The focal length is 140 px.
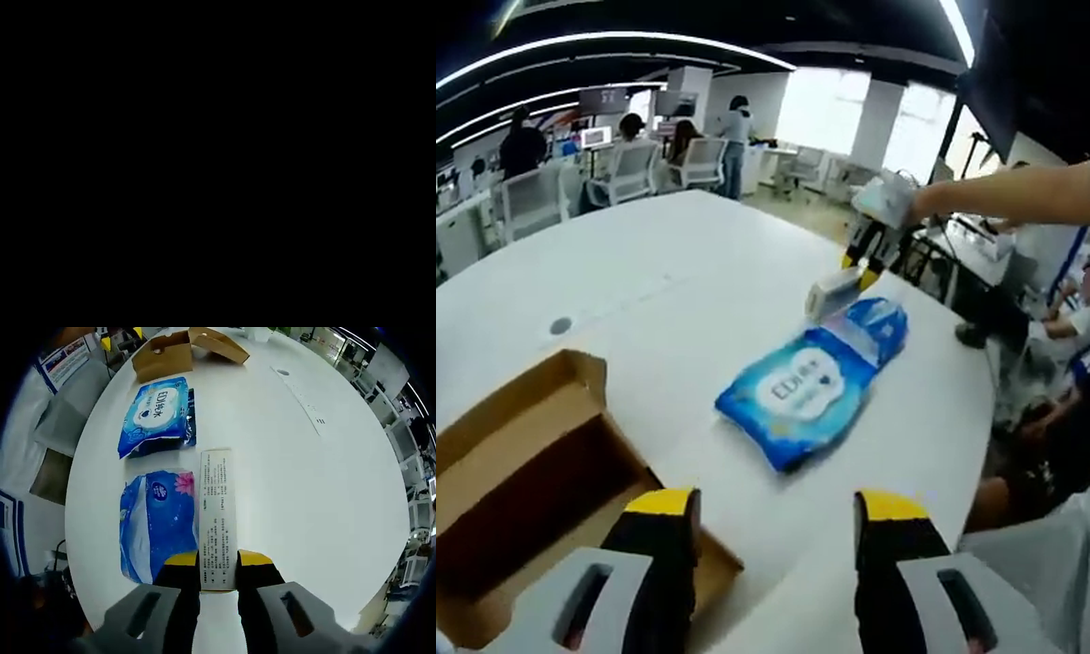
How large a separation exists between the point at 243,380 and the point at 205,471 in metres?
0.301

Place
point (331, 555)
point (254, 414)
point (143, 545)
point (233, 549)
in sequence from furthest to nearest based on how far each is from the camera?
point (254, 414)
point (331, 555)
point (143, 545)
point (233, 549)

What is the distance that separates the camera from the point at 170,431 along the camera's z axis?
0.560 feet

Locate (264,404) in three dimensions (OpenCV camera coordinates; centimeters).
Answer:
(9.1, -16.8, 24.4)

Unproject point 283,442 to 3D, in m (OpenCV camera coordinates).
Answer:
(0.109, -0.076, 0.215)

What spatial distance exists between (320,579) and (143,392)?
1.519 feet

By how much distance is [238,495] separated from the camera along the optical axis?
189 millimetres

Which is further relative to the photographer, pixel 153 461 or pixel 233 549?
pixel 153 461

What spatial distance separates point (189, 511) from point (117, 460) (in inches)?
7.10

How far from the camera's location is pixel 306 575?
0.152m

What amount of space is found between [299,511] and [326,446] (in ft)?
0.509

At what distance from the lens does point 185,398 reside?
19.6 cm

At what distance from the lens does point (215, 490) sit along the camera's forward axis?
0.112m

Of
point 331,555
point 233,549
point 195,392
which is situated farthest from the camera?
point 195,392

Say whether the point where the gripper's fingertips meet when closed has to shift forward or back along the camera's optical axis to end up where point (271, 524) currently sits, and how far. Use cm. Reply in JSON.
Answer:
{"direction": "forward", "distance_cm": 4.9}

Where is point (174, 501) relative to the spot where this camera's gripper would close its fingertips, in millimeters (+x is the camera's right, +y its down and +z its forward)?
(-56, -41, 12)

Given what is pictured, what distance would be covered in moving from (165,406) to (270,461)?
0.185m

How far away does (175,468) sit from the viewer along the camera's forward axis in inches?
7.93

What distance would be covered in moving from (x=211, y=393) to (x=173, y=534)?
0.899ft

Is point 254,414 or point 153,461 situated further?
point 254,414

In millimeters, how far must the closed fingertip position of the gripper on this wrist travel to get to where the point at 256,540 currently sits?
58

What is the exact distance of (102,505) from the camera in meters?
0.184

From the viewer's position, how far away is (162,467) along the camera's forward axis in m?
0.202

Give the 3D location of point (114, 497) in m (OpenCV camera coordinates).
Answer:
(-0.169, 0.016, 0.188)

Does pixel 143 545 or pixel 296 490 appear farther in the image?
pixel 296 490

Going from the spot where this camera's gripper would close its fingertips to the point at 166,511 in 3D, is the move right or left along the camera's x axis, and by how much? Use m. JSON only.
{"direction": "left", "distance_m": 0.062}

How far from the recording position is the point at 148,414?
0.186 m
